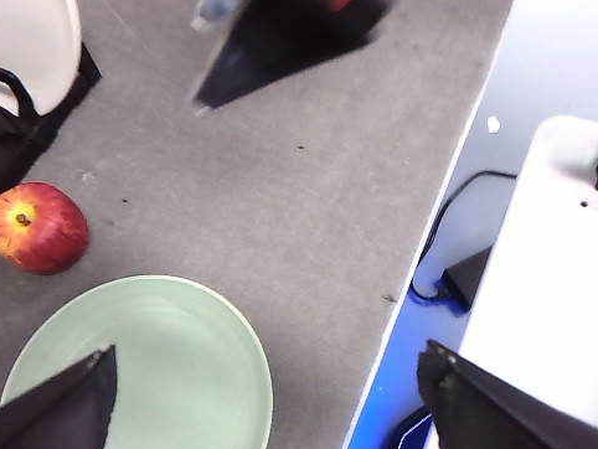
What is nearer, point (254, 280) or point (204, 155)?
point (254, 280)

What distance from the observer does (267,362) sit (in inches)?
16.98

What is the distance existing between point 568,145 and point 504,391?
0.448 m

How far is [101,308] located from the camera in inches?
17.23

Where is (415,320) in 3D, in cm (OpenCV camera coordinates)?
(24.7, 20.6, 120.9)

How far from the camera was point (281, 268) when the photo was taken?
1.533 ft

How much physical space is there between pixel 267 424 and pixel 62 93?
34.5 cm

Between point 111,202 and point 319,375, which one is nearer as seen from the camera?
point 319,375

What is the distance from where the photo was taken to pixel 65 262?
0.451 meters

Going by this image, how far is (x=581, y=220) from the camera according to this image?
1.527ft

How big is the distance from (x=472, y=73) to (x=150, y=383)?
1.319ft

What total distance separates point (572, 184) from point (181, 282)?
0.328 meters

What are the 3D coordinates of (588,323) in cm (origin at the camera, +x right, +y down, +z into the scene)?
(21.4, 7.4, 42.9)

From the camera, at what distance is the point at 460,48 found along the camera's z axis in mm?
563

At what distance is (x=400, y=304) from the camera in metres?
0.454

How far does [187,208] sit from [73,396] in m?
0.403

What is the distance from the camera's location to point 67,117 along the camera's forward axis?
0.553 metres

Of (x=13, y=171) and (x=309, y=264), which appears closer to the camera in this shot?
(x=309, y=264)

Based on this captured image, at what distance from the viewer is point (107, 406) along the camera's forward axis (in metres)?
0.118

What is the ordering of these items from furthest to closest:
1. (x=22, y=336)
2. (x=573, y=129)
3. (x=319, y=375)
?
(x=573, y=129)
(x=22, y=336)
(x=319, y=375)

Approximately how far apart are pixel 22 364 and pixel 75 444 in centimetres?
36.2

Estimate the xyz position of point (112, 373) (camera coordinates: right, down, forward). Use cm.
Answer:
(-4.2, 3.4, 12.3)

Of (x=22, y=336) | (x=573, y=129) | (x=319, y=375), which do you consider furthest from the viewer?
(x=573, y=129)
